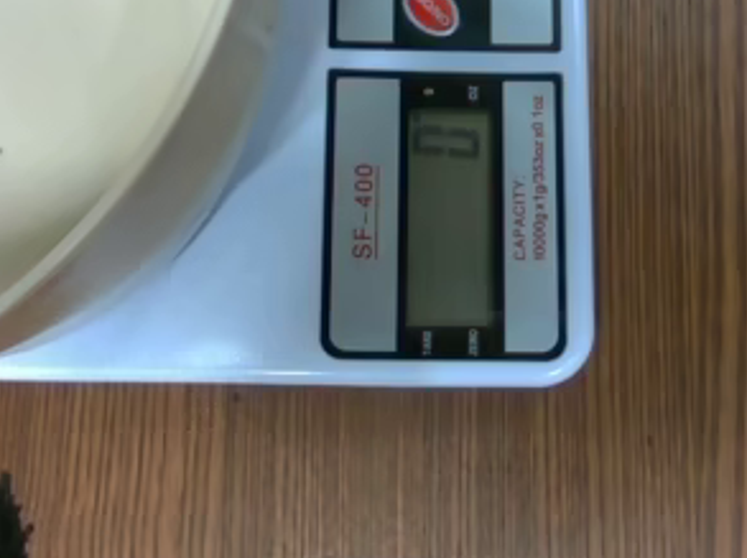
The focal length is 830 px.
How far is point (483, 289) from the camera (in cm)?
19.1
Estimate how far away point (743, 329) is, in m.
0.203
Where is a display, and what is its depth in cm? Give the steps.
Location: (452, 133)
Endpoints: (451, 108), (451, 327)
Span in pixels = 327 − 108 = 219 px
True span ≈ 5.2 cm
Depth = focal length × true span ÷ span in pixels = 830 × 5.2 ÷ 219 = 19.7 cm
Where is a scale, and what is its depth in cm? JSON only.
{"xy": [383, 266], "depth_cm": 19.2}
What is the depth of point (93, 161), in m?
0.193
